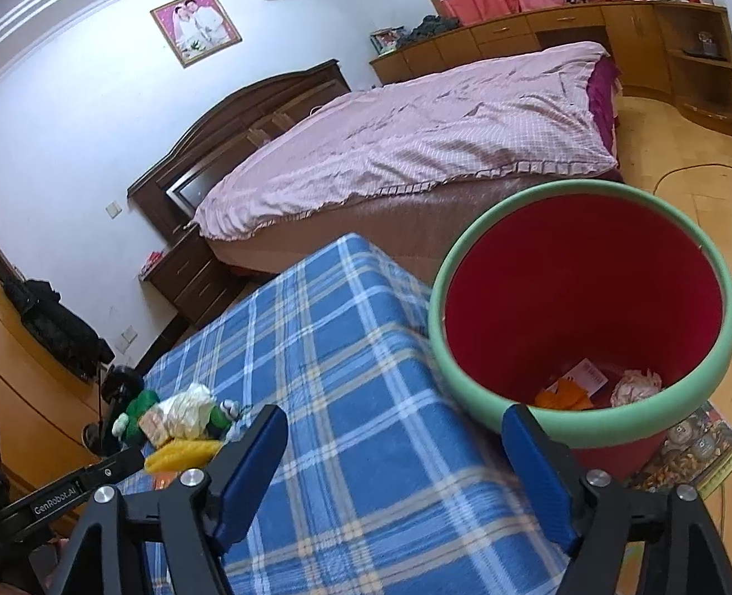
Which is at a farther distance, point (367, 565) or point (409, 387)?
point (409, 387)

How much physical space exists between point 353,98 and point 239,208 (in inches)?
60.93

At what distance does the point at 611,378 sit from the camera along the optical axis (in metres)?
0.336

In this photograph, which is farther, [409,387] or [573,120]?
[573,120]

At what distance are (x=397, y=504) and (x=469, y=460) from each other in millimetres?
52

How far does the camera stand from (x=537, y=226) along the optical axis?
0.978ft

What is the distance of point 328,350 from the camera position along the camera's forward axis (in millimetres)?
320

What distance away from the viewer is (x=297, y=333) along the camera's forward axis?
0.365 meters

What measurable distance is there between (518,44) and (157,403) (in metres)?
3.110

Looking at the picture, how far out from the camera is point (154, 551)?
22.9 cm

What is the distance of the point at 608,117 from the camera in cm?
82.9

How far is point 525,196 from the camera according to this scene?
0.289m

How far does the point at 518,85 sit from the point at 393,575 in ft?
4.010

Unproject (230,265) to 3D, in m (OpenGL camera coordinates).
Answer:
(-0.793, 0.194, -1.892)

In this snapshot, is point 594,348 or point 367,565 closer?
point 367,565

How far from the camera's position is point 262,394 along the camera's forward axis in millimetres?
322

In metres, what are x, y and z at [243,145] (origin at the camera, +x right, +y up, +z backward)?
(-0.889, 1.089, -2.161)

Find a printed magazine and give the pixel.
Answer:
(692,450)
